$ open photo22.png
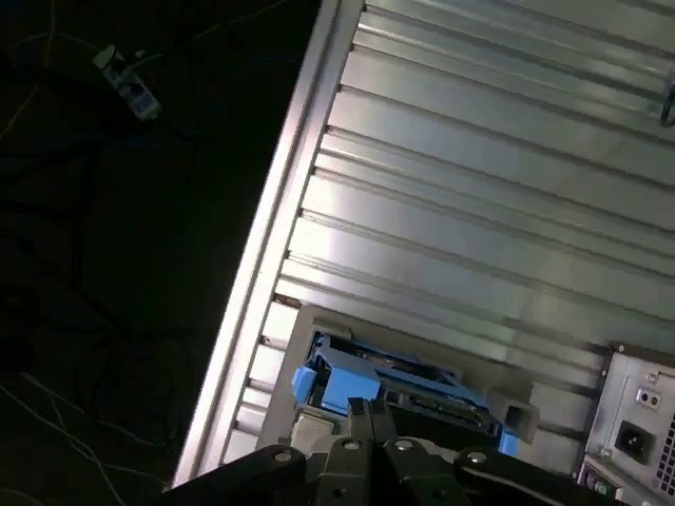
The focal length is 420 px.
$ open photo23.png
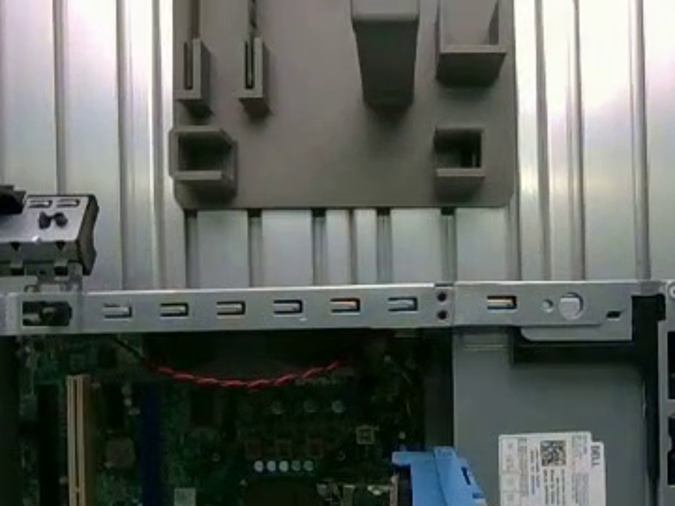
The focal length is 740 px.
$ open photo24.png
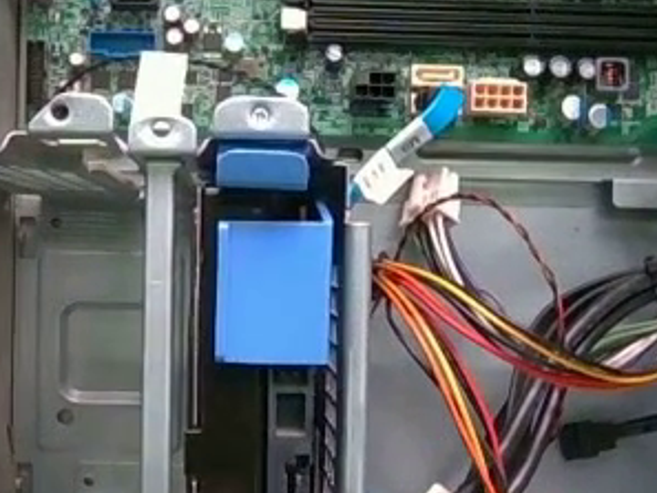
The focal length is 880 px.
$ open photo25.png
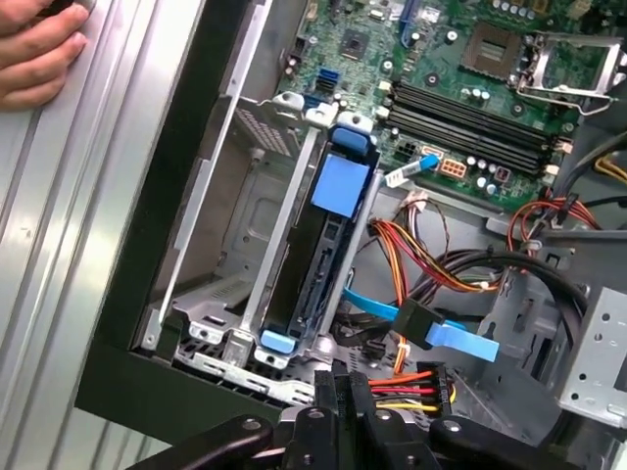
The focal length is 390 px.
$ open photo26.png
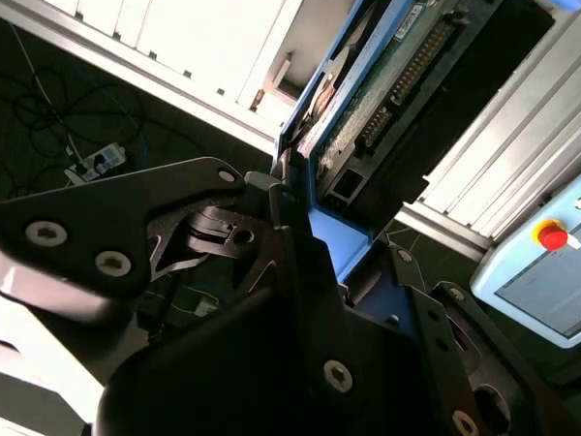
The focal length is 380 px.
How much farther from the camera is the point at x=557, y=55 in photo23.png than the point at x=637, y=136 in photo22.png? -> 83 mm
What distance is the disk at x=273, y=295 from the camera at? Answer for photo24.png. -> 158 mm
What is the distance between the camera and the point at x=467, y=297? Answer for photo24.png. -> 237 mm
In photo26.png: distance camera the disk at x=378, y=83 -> 125 mm
